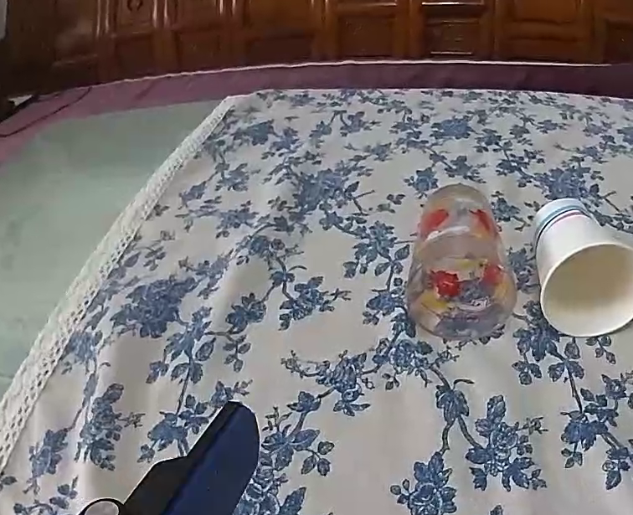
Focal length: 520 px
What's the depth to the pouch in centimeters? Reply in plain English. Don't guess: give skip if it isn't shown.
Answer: skip
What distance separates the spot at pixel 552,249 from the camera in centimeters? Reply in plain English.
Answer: 28.5 centimetres.
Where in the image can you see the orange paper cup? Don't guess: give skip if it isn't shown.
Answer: skip
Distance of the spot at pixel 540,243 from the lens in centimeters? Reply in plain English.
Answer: That's 31.3 centimetres.
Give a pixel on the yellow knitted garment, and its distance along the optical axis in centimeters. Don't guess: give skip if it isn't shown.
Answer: skip
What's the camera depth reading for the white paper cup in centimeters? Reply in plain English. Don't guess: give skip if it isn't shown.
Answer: Somewhere near 27.3 centimetres.
